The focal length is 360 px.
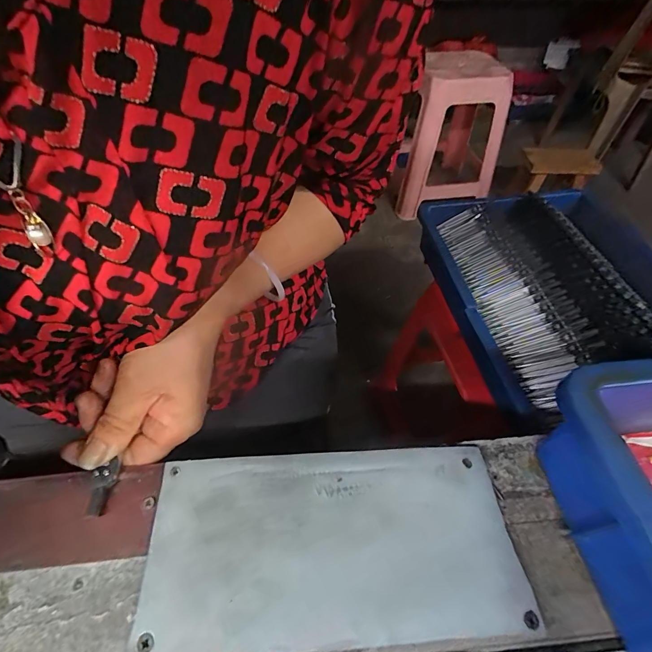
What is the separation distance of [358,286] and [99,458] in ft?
3.711

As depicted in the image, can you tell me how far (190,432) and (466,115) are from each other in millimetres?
1598

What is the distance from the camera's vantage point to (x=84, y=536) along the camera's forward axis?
8.08 inches

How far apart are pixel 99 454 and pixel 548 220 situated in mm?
607

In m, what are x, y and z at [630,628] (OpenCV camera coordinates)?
(0.145, 0.145, 0.170)

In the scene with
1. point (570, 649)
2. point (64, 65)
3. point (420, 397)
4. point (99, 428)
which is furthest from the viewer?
point (420, 397)

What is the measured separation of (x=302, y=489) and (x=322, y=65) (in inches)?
9.01

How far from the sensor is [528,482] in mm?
226

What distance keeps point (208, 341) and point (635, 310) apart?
49.0 cm

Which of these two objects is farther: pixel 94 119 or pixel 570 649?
pixel 570 649

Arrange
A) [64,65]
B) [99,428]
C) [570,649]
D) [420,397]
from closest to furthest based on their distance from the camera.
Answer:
[64,65] → [570,649] → [99,428] → [420,397]

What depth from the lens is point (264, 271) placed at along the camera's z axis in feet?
0.905

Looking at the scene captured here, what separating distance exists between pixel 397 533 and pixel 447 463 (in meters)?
0.052

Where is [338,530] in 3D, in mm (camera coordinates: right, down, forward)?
(7, 116, 201)

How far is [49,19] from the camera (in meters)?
0.130

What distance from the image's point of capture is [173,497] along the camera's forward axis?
0.692 ft

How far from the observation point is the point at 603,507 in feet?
0.539

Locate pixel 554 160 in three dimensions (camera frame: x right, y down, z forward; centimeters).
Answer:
(70.1, -50.6, 111.8)

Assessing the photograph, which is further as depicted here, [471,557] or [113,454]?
[113,454]

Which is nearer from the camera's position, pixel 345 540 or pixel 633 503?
pixel 633 503

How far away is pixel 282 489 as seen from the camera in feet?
0.703

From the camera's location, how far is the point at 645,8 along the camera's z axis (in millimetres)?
1062

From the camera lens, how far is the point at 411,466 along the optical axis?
222 mm
